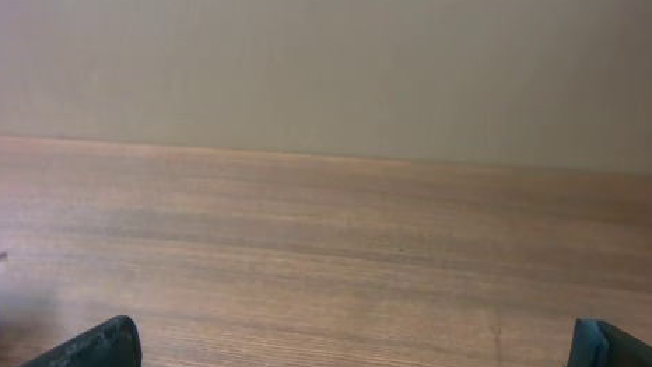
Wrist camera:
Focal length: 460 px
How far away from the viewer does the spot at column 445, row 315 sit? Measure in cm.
35.2 cm.

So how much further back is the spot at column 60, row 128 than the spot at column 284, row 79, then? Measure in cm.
10.8 cm.

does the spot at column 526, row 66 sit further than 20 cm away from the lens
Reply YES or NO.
YES.

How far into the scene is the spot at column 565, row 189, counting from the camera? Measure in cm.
53.2 cm.

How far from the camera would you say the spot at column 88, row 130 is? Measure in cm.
70.4 cm.

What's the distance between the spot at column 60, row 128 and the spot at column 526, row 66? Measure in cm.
67.0 cm.

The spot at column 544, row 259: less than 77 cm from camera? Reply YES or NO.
YES.

